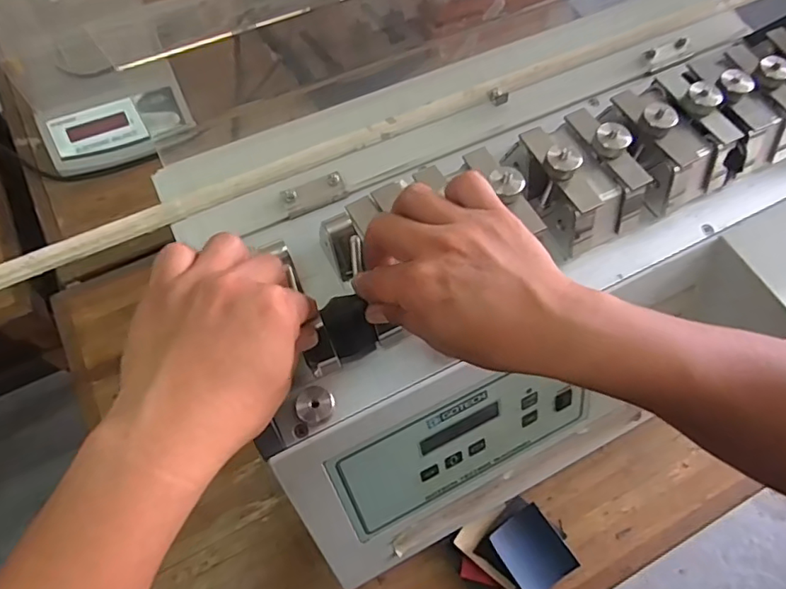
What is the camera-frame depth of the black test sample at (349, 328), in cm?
37.5
